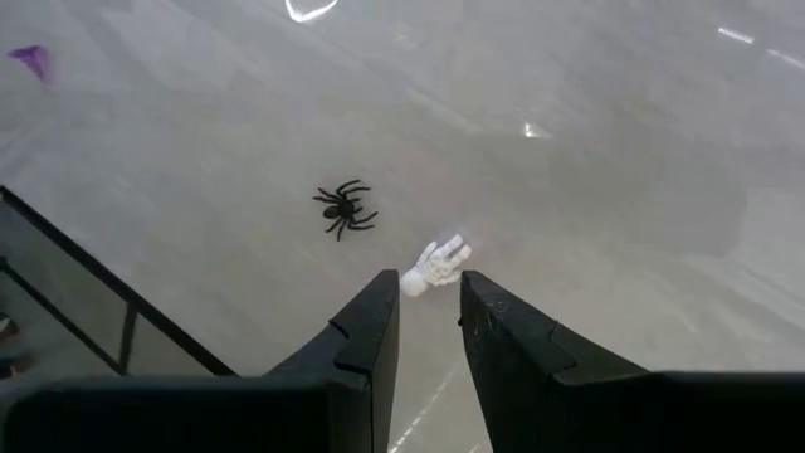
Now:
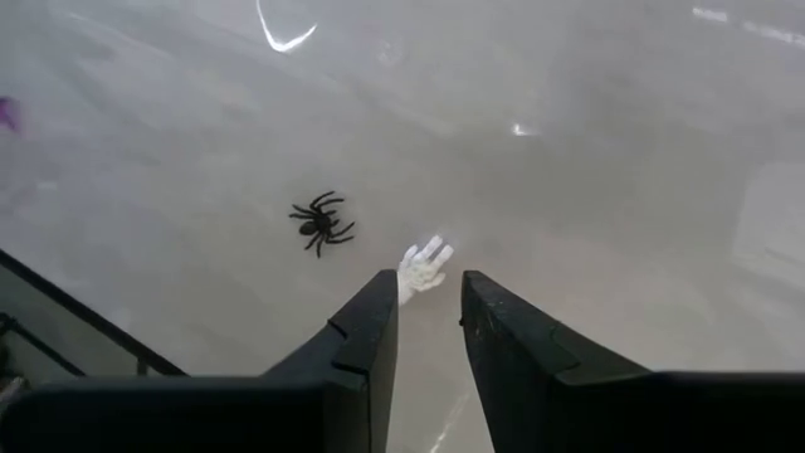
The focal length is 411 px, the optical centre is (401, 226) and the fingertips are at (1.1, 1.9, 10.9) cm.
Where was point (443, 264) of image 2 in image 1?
[461, 263]
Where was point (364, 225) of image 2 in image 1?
[386, 215]
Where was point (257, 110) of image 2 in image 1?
[276, 81]
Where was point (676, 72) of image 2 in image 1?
[693, 91]
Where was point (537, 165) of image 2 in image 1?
[552, 171]
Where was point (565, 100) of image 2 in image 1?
[582, 107]
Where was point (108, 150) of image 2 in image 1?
[132, 107]
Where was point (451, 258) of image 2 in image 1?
[469, 258]
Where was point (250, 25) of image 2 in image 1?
out of view
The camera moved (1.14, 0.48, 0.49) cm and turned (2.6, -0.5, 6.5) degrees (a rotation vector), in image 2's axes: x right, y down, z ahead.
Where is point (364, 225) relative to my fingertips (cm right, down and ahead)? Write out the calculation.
Match in image 1: (386, 215)
Lens distortion: small
Without the rotation = (386, 215) rotated by (-2.6, 0.5, -6.5) degrees = (389, 235)
Disparity in x = 389 - 364 = 25 px
Pixels from centre = 389 - 401 = -12 px
Depth = (focal length * move right - pixels from centre * move ahead) / disparity = (411 * 1.14 - (-12) * 0.49) / 25 = (468.54 - (-5.88)) / 25 = 474.42 / 25 = 19.0 cm
Right of the camera = (x - centre x) * depth / focal length = (364 - 401) * 19.0 / 411 = -1.7 cm
Down from the camera = (y - centre y) * depth / focal length = (225 - 226) * 19.0 / 411 = 0.0 cm
Offset = (right, down, depth) - fingertips = (-1.7, 0.0, 19.0) - (1.1, 1.9, 10.9) = (-2.8, -1.9, 8.1) cm
Would the fingertips close on that exact spot? no
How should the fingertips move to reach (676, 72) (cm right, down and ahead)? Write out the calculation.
Match in image 1: (693, 91)
Lens distortion: small
Without the rotation = (693, 91) rotated by (-2.6, 0.5, -6.5) degrees = (678, 79)
Disparity in y = 79 - 72 = 7 px, too small to triangulate
Depth: about 12.3 cm
Right of the camera: about 8.4 cm
Down from the camera: about -4.7 cm
Offset = (right, down, depth) - fingertips = (8.4, -4.7, 12.3) - (1.1, 1.9, 10.9) = (7.3, -6.6, 1.4) cm
Would the fingertips close on that exact spot? no
